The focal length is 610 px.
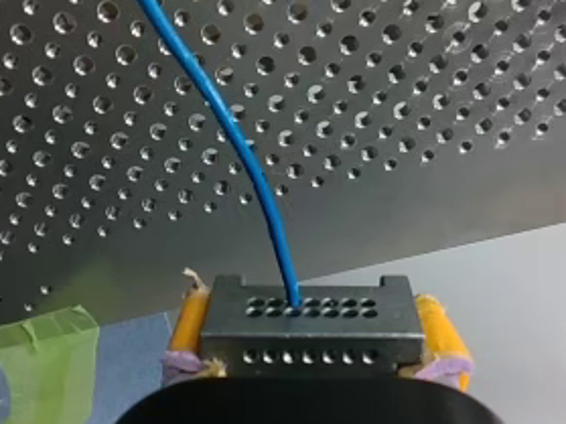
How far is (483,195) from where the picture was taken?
336 millimetres

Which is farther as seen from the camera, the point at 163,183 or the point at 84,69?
the point at 163,183

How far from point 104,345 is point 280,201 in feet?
0.54

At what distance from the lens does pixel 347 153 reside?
1.035 ft

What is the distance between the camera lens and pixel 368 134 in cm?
31.0

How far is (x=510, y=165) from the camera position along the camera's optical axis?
326 millimetres

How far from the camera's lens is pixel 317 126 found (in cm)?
30.7

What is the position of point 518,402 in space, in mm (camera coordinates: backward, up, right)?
(-452, -143, 177)

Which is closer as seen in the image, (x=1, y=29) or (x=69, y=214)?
(x=1, y=29)

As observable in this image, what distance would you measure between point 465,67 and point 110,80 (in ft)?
0.55

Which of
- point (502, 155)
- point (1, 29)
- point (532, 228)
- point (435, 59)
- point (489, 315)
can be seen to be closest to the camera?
point (1, 29)

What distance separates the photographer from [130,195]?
32.5 centimetres

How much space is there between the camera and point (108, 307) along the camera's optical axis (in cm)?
36.9

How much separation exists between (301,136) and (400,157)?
5.4 centimetres

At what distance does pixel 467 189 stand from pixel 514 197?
0.03 metres

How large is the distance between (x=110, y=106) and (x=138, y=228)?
0.239 ft

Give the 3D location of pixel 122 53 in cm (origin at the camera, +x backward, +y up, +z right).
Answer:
(-28.2, 7.2, -7.2)

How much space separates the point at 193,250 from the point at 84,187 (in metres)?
0.07

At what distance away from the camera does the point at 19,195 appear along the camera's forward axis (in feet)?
1.06

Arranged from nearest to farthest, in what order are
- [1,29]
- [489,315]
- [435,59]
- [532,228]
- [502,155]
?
[1,29] < [435,59] < [502,155] < [532,228] < [489,315]

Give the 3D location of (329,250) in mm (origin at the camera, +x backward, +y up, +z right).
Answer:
(-353, -22, 27)

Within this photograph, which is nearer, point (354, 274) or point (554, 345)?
point (354, 274)

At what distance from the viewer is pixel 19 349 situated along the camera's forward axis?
382mm
